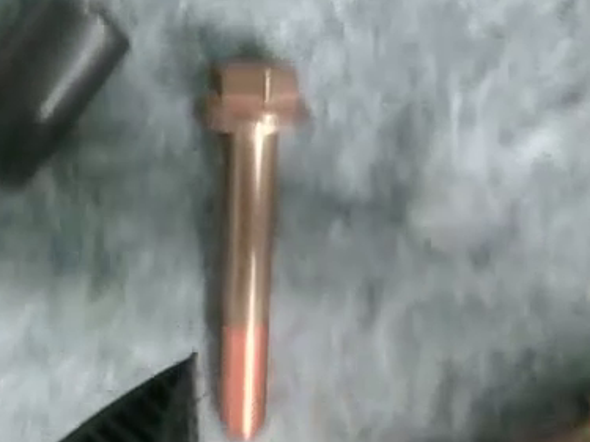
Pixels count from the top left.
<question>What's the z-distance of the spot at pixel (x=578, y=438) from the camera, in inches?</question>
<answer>Approximately 6 inches.</answer>
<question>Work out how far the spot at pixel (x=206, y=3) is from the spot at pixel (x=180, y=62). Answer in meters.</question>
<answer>Approximately 0.01 meters.</answer>
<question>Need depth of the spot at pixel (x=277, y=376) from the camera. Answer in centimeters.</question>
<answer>Approximately 15 centimeters.</answer>
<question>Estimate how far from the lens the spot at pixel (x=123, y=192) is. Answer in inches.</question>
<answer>Approximately 5 inches.</answer>
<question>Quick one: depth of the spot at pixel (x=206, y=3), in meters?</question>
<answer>Approximately 0.13 meters.</answer>
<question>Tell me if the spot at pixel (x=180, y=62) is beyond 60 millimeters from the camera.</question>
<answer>Yes.</answer>
